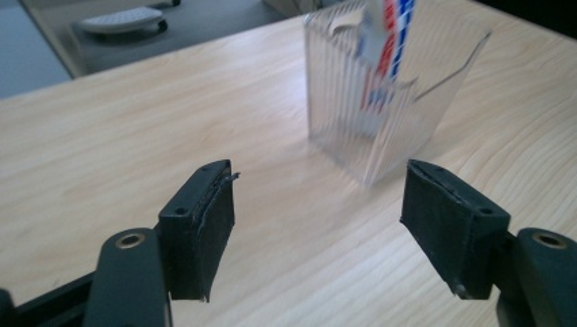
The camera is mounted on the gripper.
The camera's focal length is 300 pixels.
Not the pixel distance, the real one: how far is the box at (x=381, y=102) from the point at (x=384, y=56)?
7.5 cm
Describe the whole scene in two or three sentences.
Two black gripper fingers reach in from the lower left and right over a light wood-grain tabletop. Beyond them stands a transparent ribbed container holding an item with red, white and blue packaging. Past the table's edge, a grey floor and part of a light-coloured object with dark casters can be seen.
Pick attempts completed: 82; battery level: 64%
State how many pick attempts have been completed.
82 pick attempts have been completed.
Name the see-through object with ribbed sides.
A clear plastic container
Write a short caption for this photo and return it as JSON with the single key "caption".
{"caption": "A robot gripper facing a clear plastic container on a light wooden table"}
